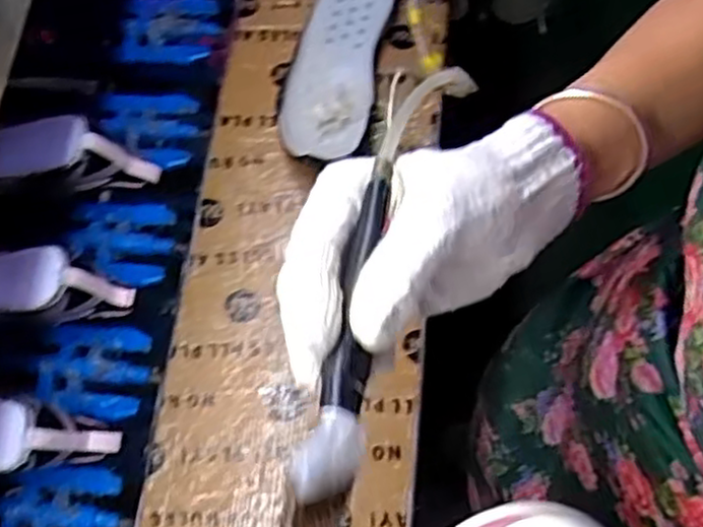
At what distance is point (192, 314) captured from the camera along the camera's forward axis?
693mm

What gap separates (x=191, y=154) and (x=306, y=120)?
0.145 meters

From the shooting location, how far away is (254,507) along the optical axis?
0.621 m

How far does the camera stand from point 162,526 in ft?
2.011

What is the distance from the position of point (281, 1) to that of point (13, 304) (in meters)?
0.427

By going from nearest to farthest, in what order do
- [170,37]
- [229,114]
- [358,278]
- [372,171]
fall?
[358,278]
[372,171]
[229,114]
[170,37]

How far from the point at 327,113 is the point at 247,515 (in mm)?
377

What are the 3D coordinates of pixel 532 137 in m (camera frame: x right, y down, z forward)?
(0.079, -0.056, 0.348)

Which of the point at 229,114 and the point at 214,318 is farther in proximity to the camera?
the point at 229,114

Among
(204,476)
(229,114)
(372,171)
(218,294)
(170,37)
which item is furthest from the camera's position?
(170,37)

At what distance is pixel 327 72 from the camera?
76.9cm

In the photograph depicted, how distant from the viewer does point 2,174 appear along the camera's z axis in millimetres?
696

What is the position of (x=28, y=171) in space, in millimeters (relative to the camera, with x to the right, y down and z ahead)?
(-309, -89, 694)

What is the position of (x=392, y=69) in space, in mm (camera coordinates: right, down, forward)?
(40, -197, 782)

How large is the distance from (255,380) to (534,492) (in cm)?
25.2

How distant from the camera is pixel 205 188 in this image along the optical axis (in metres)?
0.744

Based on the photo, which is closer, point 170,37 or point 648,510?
point 648,510

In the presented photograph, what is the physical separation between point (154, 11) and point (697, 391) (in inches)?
29.35

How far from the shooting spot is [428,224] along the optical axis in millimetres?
303

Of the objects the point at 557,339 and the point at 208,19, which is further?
the point at 208,19

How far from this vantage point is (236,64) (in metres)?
0.791

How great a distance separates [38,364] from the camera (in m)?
0.707

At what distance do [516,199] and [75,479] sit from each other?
52.3 cm
